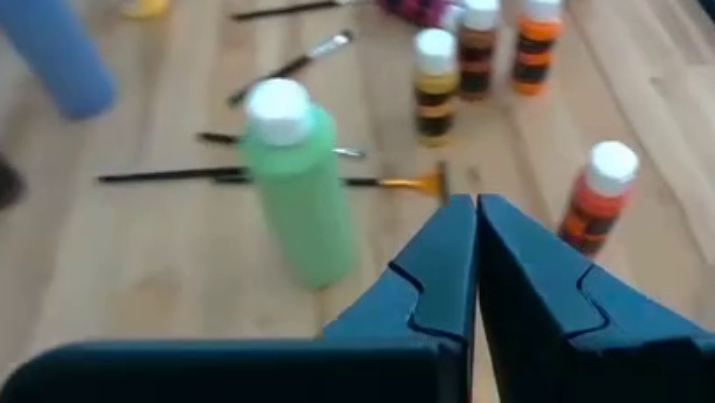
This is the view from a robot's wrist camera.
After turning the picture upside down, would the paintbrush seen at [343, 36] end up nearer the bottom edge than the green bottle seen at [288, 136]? Yes.
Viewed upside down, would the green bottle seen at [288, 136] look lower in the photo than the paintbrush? No.
